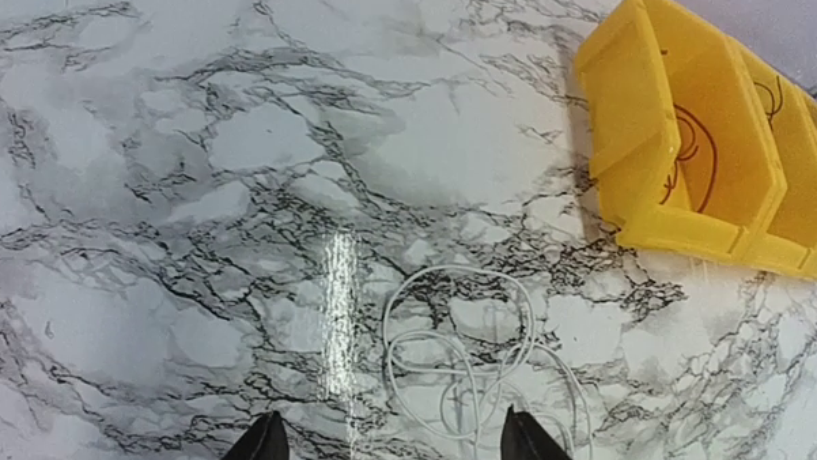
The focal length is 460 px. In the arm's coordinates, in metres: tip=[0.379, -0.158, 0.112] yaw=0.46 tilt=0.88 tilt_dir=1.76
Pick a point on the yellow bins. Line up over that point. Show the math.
Yellow bins: pixel (654, 94)
Where the gripper would land: (322, 411)
Error right in the image ≈ 0.166 m
Error up in the image ≈ 0.152 m
Image right, in the arm's axes = (cos(yaw), sin(yaw)) = (cos(0.46), sin(0.46)) = (0.896, 0.444)
Image up, in the arm's axes = (-sin(yaw), cos(yaw)) = (-0.444, 0.896)
Move = error right × image right + error up × image up = 0.166 × (0.896, 0.444) + 0.152 × (-0.444, 0.896) = (0.081, 0.210) m
Goal = tip + move = (0.379, -0.158) + (0.081, 0.210) = (0.460, 0.052) m
Length of the move = √(0.081² + 0.210²) = 0.225 m
Lined up before moving (within 0.02 m)? 0.225 ≥ 0.02, so no
